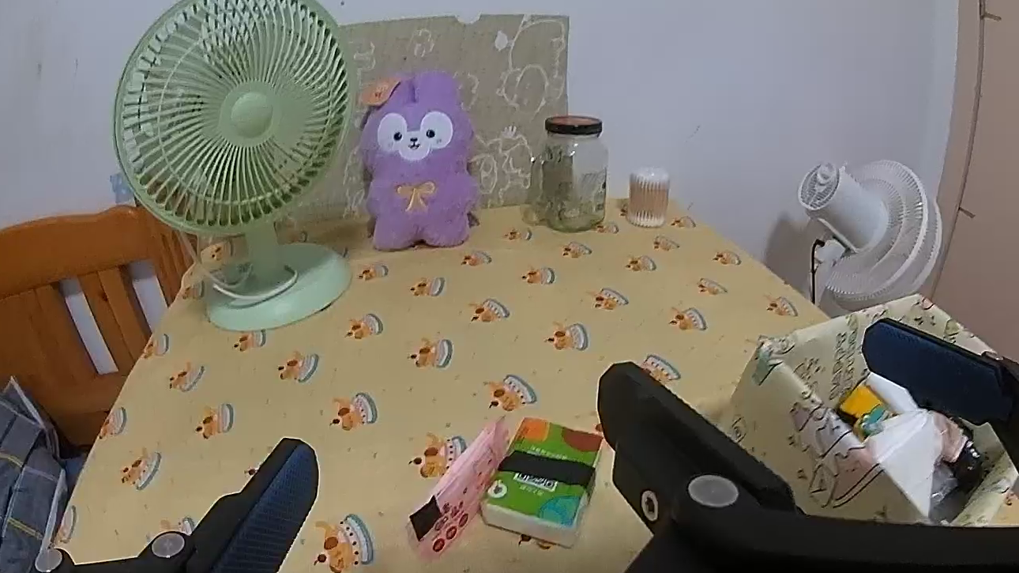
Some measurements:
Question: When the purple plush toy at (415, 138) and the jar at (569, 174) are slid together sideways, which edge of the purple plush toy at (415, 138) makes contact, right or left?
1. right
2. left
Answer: 1. right

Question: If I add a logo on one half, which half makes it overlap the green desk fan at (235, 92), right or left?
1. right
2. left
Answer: 2. left

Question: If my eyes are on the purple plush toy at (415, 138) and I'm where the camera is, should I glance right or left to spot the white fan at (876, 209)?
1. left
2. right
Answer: 2. right

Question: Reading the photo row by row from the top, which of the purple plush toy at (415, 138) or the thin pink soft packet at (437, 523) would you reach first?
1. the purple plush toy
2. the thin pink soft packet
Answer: 1. the purple plush toy

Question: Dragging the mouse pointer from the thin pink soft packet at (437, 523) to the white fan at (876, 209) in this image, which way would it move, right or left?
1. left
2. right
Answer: 2. right

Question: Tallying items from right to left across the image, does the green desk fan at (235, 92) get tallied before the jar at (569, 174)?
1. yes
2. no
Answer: 2. no

